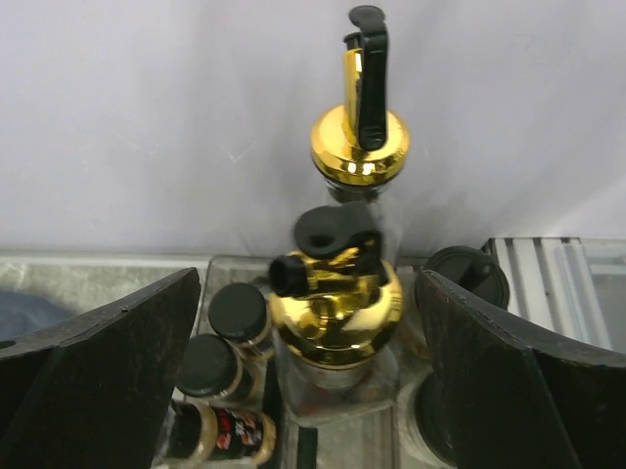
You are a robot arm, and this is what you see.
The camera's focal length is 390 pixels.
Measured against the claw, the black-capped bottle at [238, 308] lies left.
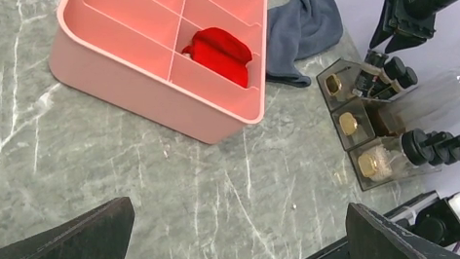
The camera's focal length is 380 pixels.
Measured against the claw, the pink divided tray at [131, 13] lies left.
